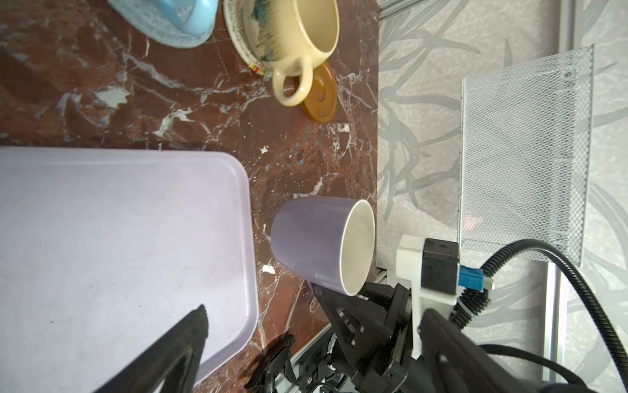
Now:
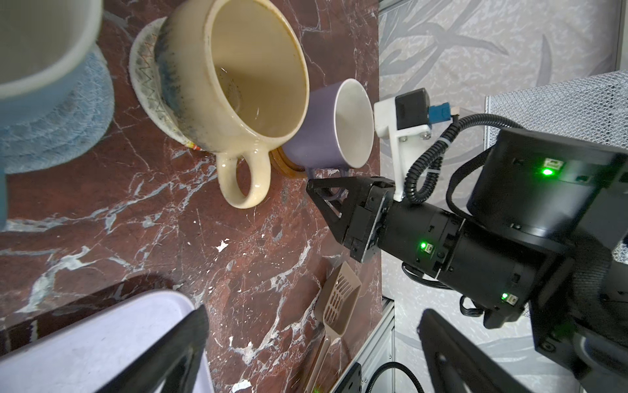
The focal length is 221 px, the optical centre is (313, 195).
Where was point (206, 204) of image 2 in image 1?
[256, 113]
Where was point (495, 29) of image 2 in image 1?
[470, 35]
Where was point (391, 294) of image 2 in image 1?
[384, 264]
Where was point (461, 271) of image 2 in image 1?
moved
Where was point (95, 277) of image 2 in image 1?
[192, 132]
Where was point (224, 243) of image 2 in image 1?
[265, 148]
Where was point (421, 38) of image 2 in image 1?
[413, 41]
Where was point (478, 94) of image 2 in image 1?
[458, 84]
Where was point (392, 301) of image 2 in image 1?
[384, 270]
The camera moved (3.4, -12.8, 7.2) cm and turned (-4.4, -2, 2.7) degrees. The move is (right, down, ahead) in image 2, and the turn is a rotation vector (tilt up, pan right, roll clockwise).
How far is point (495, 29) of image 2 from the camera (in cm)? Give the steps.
Match in image 1: (470, 35)
Lens distortion: small, but non-square pixels can throw off triangulation
Depth ≈ 42.4 cm
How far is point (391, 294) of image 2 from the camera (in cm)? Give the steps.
Match in image 1: (384, 264)
Lens distortion: small, but non-square pixels can throw off triangulation
Depth ≈ 64.1 cm
